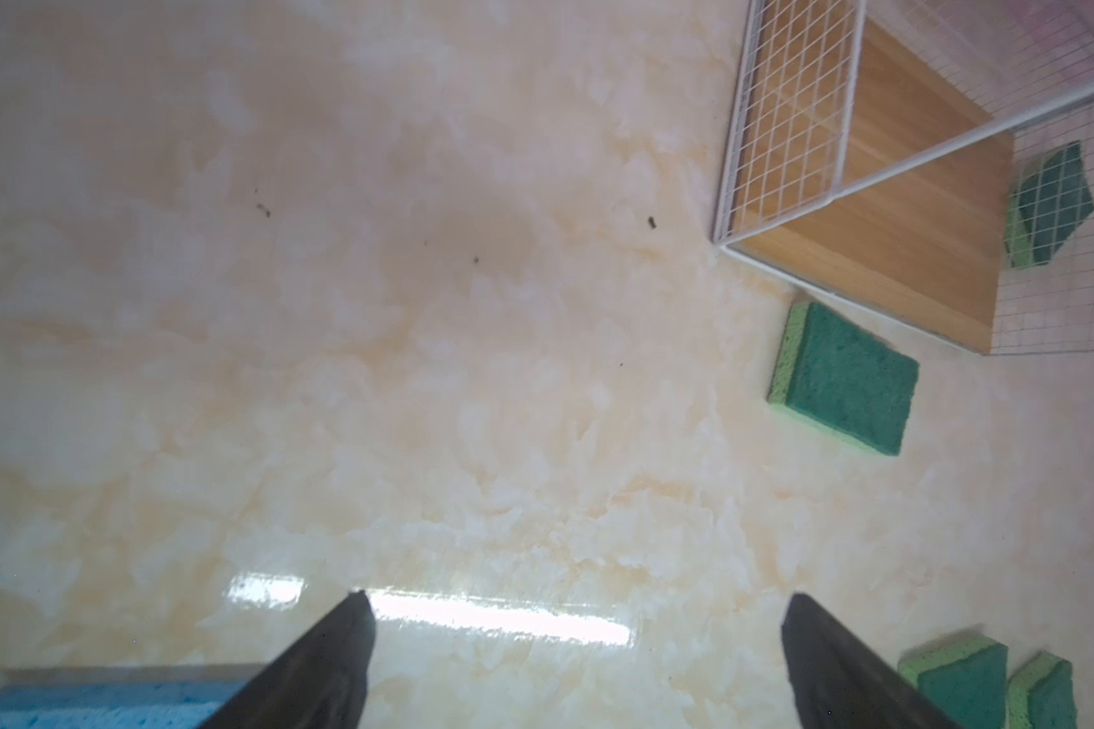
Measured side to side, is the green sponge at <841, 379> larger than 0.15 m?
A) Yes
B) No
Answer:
B
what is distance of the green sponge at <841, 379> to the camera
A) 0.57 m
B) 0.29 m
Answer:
B
